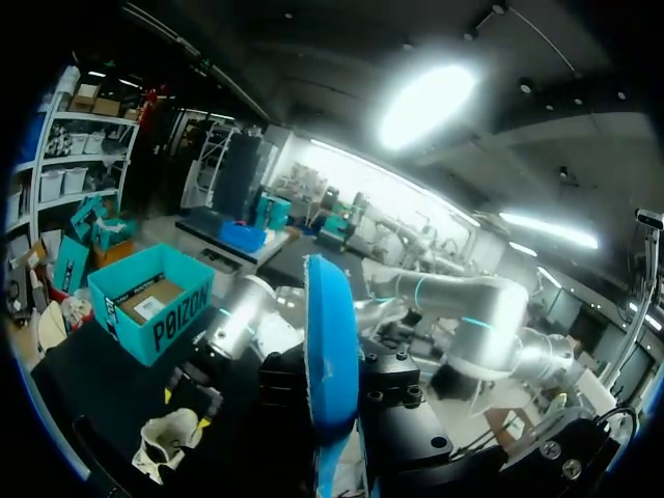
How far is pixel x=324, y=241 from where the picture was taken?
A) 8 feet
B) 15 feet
A
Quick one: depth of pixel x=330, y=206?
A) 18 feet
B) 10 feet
A
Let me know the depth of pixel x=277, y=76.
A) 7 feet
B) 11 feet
B
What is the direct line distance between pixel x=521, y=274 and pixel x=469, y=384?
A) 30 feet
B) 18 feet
B
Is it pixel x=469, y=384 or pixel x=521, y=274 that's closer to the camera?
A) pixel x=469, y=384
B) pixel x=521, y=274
A
